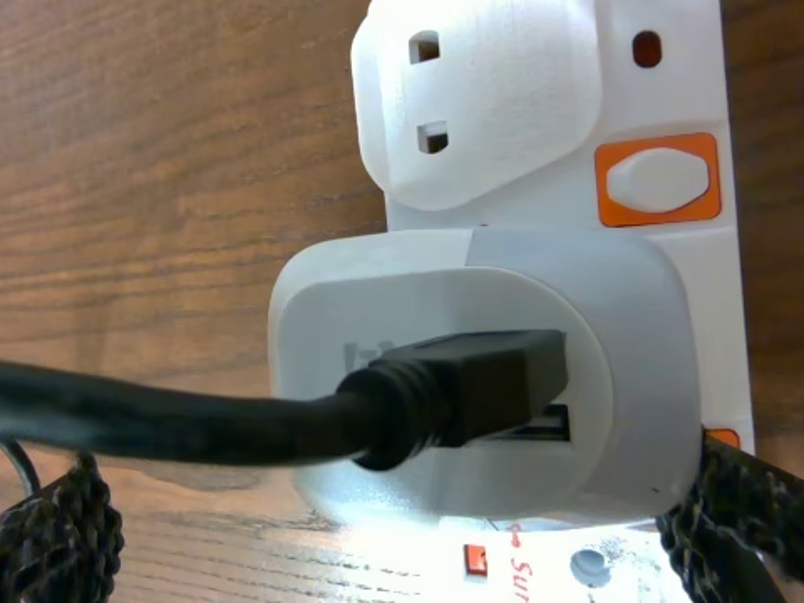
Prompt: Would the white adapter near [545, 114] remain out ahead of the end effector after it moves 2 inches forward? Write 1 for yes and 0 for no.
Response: 0

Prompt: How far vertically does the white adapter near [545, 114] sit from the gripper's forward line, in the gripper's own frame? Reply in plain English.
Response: Just 2.4 inches up.

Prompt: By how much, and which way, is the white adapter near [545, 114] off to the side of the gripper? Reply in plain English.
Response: 1.3 inches to the right, roughly.

